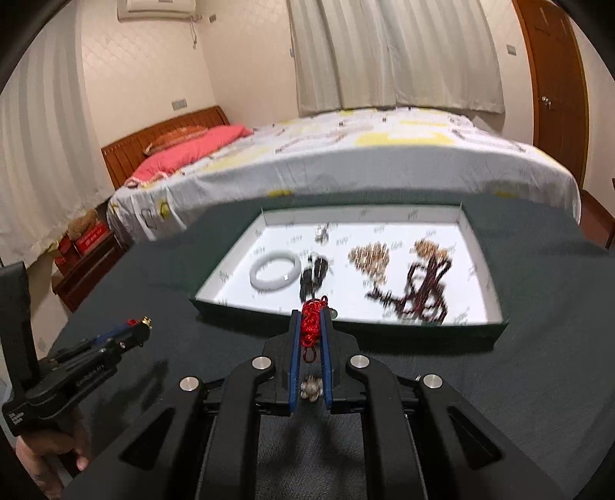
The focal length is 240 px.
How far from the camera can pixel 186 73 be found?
1430mm

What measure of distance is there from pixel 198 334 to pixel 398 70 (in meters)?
1.935

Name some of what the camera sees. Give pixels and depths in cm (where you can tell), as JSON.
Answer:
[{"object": "dark pendant", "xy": [321, 268], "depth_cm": 27.8}, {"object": "white-lined tray", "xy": [400, 329], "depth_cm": 16.9}, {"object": "white bangle", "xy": [275, 272]}]

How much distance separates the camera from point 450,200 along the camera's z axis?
1.302ft

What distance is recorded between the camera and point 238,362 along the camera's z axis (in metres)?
0.209

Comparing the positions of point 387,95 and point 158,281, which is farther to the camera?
point 387,95

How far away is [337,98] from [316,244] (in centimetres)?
174.5

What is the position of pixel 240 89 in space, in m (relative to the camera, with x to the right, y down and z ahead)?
(-0.654, -1.585, 1.716)

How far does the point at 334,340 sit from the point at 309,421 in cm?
11.4

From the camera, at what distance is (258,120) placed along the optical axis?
1.896 metres

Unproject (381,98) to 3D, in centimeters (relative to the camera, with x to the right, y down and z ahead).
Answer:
(52.8, -118.9, 139.6)

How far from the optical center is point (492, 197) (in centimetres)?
36.0

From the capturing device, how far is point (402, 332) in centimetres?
17.1

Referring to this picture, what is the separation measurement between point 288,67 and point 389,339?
2138 mm

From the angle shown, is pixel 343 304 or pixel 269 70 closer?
pixel 343 304

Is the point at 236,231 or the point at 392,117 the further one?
the point at 392,117

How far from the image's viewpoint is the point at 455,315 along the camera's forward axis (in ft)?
0.633

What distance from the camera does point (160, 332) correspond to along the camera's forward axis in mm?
259
